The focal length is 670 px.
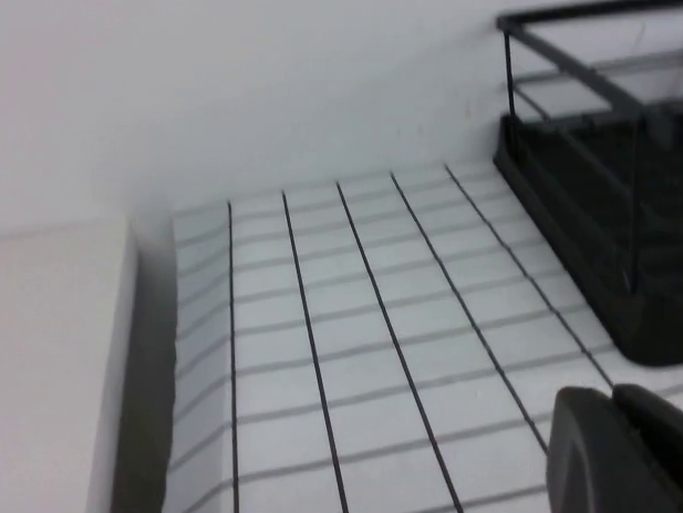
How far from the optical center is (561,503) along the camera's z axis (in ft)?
0.351

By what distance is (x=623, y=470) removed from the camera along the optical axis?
0.085 m

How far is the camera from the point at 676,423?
97mm

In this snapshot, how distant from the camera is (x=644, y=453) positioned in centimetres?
8.9

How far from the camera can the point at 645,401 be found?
105 mm

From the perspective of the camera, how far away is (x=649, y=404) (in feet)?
0.341

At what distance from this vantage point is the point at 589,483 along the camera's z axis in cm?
8.5

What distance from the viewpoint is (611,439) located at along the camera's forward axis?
0.093m

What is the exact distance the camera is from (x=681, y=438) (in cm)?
9.3
